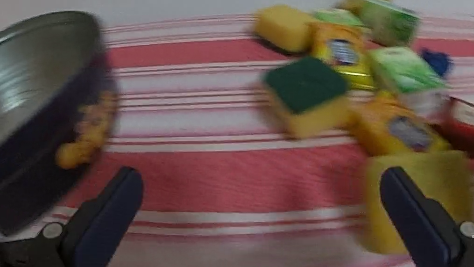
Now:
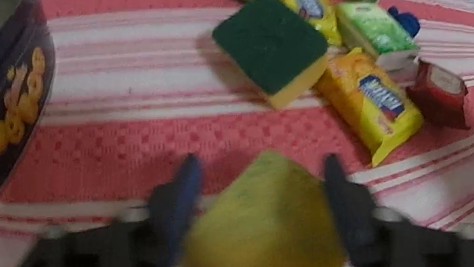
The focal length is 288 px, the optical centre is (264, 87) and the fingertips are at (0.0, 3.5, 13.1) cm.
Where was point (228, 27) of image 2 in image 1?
[270, 76]
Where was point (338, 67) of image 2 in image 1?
[368, 109]
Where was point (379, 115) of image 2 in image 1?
[407, 151]
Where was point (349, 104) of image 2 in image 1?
[378, 142]
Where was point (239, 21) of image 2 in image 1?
[280, 71]
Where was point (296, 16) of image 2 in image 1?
[325, 66]
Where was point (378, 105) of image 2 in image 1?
[407, 143]
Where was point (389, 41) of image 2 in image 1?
[413, 81]
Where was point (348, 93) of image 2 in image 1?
[378, 133]
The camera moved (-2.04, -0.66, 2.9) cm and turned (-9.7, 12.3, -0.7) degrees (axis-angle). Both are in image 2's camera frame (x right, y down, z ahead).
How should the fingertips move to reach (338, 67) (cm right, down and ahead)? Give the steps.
Match in image 1: (368, 109)
Lens distortion: small
Without the rotation = (368, 109) rotated by (9.7, -12.3, 0.7) degrees = (302, 61)
Shift in x = 302 − 338 = -36 px
Pixels from centre = 302 − 264 = 38 px
Depth = (focal length × move right − pixels from centre × move ahead) / shift = (288 × (-2.04) − 38 × 2.9) / (-36) = (-587.52 − 110.2) / (-36) = -697.72 / (-36) = 19.4 cm
Right of the camera = (x − centre x) × depth / focal length = (338 − 264) × 19.4 / 288 = 5.0 cm
Down from the camera = (y − centre y) × depth / focal length = (67 − 87) × 19.4 / 288 = -1.3 cm
Offset = (right, down, depth) − fingertips = (5.0, -1.3, 19.4) − (0.0, 3.5, 13.1) = (5.0, -4.8, 6.3) cm
Between the fingers? no
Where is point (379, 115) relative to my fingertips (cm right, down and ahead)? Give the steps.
Match in image 1: (407, 151)
Lens distortion: too large to triangulate
Depth ≈ 17.3 cm
Right of the camera ≈ 7.3 cm
Down from the camera ≈ 1.8 cm
Offset = (right, down, depth) − fingertips = (7.3, 1.8, 17.3) − (0.0, 3.5, 13.1) = (7.3, -1.7, 4.2) cm
Between the fingers? no
